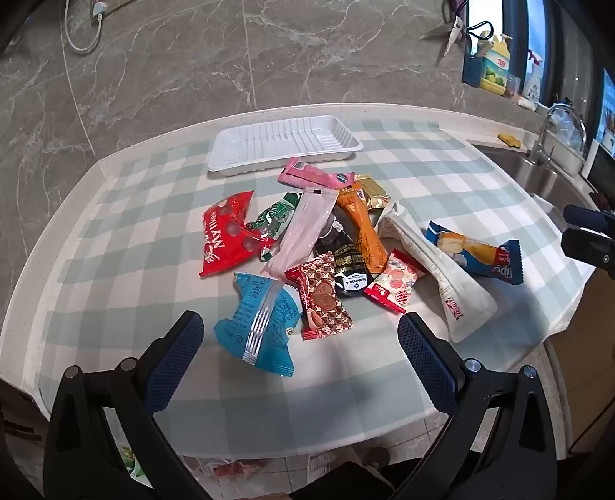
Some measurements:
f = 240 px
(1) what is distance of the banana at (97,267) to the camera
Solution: I can't find the banana in this picture.
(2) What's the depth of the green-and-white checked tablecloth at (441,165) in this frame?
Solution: I'd say 406 millimeters.
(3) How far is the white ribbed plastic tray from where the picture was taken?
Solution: It's about 481 millimeters away.
